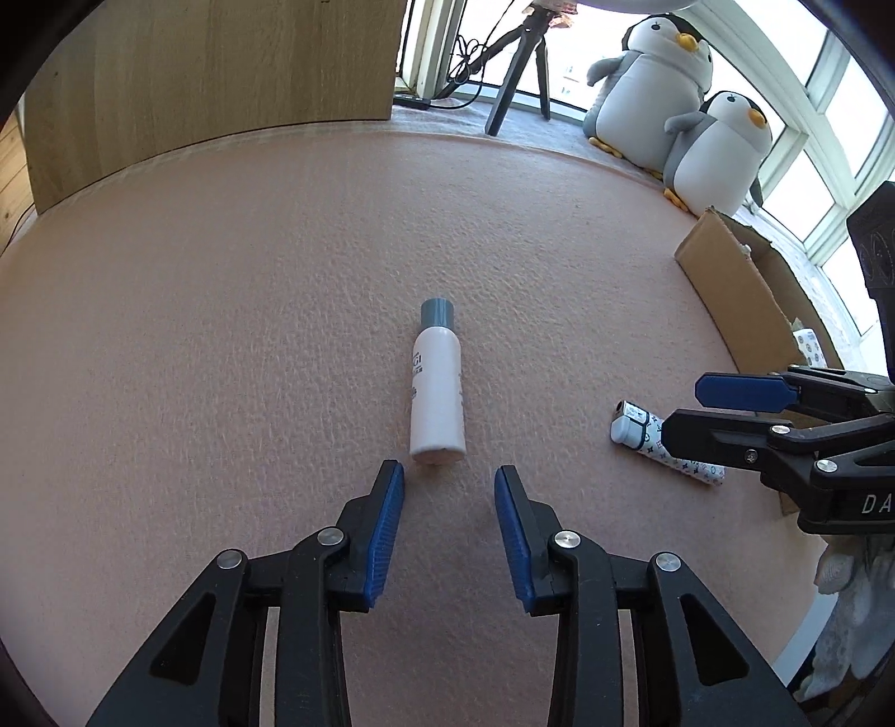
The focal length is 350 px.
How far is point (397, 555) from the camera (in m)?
0.113
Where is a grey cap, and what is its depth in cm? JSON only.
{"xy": [436, 311], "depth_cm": 15.1}
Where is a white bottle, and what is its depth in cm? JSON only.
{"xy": [436, 395], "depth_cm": 12.6}
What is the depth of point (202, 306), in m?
0.145
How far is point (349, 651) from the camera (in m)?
0.091
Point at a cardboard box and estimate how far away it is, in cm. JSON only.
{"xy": [738, 288], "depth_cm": 19.3}
